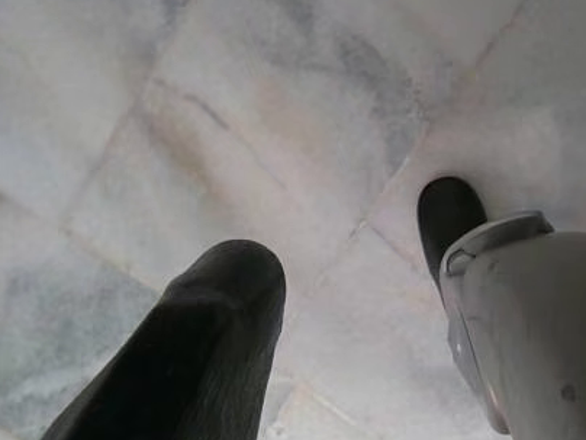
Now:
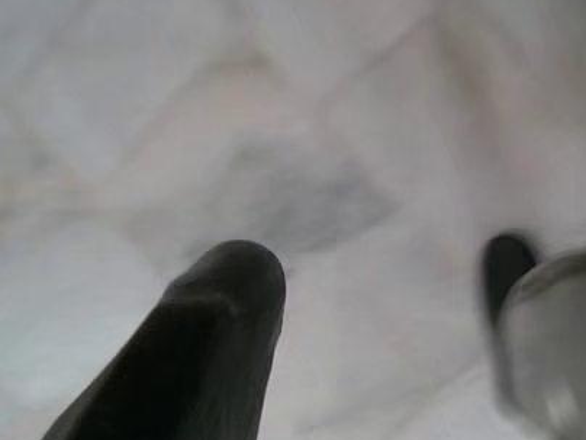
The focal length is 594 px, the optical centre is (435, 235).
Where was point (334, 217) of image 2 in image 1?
[111, 319]
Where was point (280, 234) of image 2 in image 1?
[70, 346]
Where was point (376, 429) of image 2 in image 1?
out of view
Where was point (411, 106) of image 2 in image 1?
[142, 198]
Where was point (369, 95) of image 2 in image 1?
[101, 199]
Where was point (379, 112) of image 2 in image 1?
[116, 212]
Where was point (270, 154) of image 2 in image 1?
[34, 279]
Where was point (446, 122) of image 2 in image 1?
[178, 203]
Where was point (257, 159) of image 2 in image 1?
[24, 287]
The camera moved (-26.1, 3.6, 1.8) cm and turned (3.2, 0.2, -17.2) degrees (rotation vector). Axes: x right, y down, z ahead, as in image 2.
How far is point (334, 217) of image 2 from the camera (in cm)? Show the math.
In image 1: (111, 319)
Lens distortion: small
With the camera's turn undone = (111, 319) rotated by (-3.2, -0.2, 17.2) degrees = (91, 252)
Shift in x = 91 - 334 = -243 px
Pixels from centre = 91 - 435 = -344 px
Depth = (focal length * move right - pixels from centre * move ahead) / shift = (594 * (-26.1) - (-344) * 1.8) / (-243) = (-15503.4 - (-619.2)) / (-243) = -14884.2 / (-243) = 61.3 cm
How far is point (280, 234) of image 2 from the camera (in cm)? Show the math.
In image 1: (70, 346)
Lens distortion: small
With the camera's turn undone = (70, 346) rotated by (-3.2, -0.2, 17.2) degrees = (43, 266)
Shift in x = 43 - 280 = -237 px
Pixels from centre = 43 - 435 = -392 px
Depth = (focal length * move right - pixels from centre * move ahead) / shift = (594 * (-26.1) - (-392) * 1.8) / (-237) = (-15503.4 - (-705.6)) / (-237) = -14797.8 / (-237) = 62.4 cm
